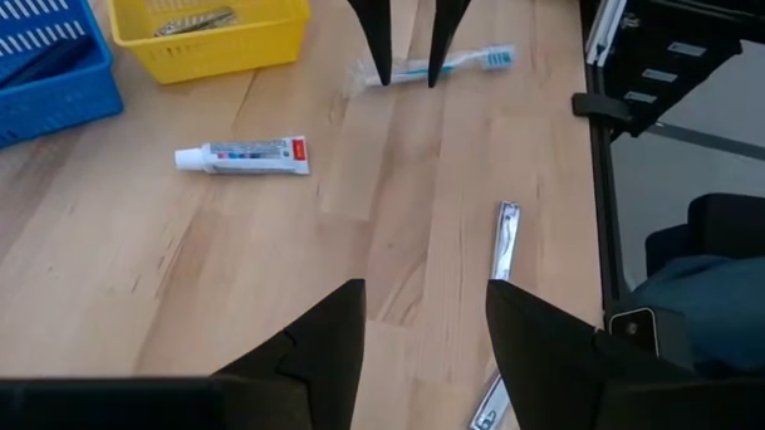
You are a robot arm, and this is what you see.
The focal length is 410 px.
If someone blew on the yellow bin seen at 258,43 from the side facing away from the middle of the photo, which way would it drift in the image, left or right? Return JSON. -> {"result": "right"}
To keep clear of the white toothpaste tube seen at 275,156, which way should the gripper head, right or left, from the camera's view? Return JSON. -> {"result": "right"}
